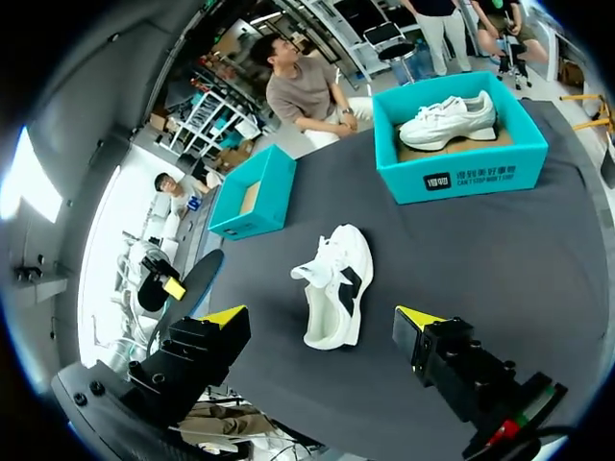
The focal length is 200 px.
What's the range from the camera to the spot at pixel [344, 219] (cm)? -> 54.7 centimetres
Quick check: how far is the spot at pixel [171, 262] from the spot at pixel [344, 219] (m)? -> 1.951 metres
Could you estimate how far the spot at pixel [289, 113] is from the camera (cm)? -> 107.4 centimetres
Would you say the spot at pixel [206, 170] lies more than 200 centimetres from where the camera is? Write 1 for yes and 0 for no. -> 1
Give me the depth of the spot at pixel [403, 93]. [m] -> 0.426 metres
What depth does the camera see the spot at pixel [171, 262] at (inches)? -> 63.9 inches
